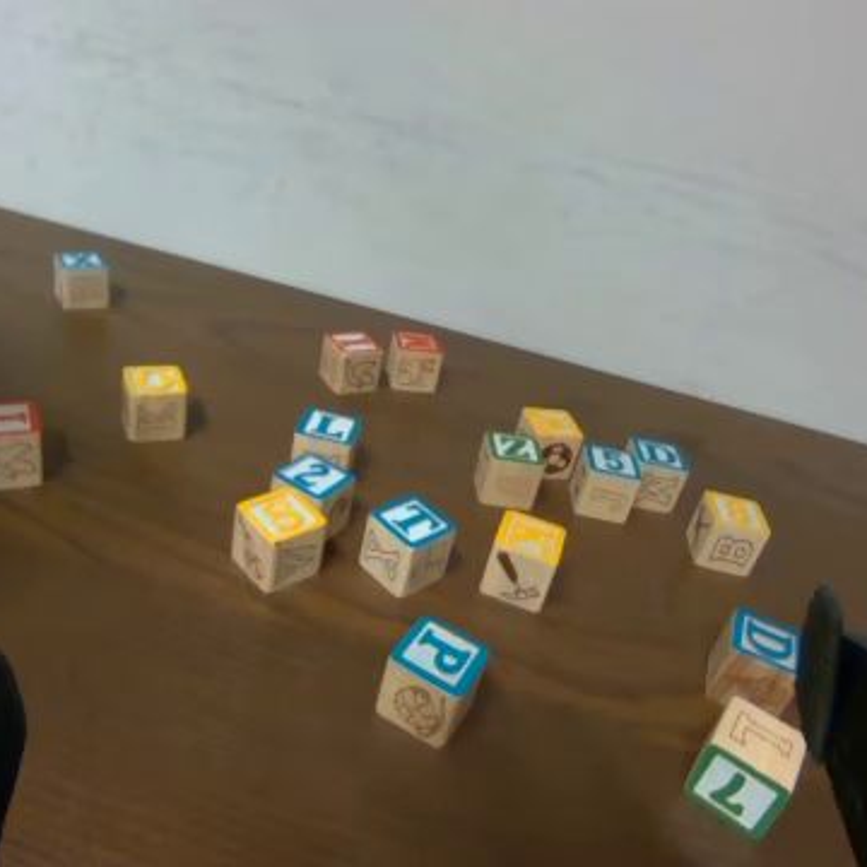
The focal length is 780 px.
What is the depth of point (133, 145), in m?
0.618
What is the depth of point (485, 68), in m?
0.538
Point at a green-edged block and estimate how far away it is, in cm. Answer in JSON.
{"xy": [728, 786], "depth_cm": 28.5}
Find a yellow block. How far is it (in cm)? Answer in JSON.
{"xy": [531, 538], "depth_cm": 36.1}
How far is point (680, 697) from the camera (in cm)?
34.0
